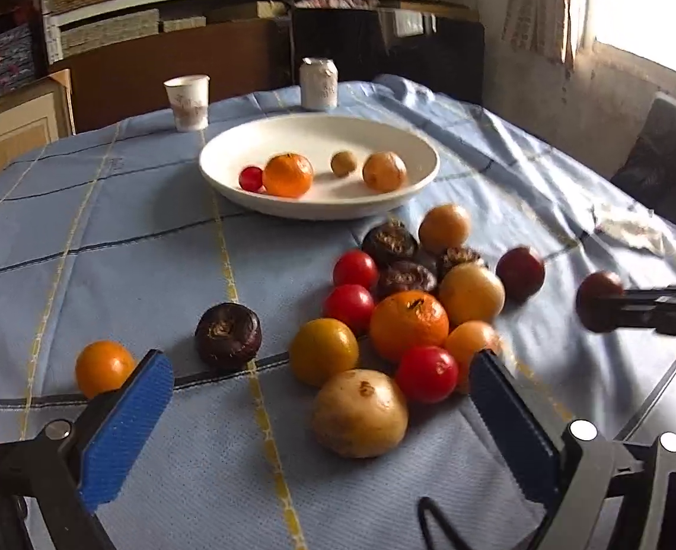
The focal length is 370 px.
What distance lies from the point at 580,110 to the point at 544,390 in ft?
5.159

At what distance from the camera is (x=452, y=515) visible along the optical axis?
0.441ft

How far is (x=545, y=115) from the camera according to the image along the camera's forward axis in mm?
1366

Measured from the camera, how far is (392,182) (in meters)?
0.340

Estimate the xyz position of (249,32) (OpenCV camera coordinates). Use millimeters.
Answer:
(-322, -904, 1118)

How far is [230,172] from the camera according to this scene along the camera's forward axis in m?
0.373

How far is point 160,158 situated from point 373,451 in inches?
17.72

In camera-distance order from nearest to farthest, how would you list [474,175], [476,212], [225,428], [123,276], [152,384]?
[152,384], [225,428], [123,276], [476,212], [474,175]

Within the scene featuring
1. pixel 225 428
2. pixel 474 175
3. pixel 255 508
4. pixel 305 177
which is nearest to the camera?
pixel 255 508

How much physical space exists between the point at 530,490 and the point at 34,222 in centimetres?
47.5

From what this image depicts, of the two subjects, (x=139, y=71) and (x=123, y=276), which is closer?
(x=123, y=276)

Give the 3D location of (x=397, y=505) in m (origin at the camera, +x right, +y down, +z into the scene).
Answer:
(0.029, 0.107, 0.143)

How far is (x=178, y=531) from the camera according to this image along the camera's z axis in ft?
0.412

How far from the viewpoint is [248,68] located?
1.196 metres

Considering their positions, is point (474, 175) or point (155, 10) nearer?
point (474, 175)

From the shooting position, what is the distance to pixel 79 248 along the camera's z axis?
282mm

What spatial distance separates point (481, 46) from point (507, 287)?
1.689m

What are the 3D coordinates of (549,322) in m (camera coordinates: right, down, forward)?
(0.156, 0.037, 0.236)

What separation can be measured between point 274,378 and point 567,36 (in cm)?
161.6

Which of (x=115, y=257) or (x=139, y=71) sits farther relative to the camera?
(x=139, y=71)

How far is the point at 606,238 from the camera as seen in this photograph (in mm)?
326

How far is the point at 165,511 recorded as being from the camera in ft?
0.436

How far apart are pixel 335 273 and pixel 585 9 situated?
1779mm
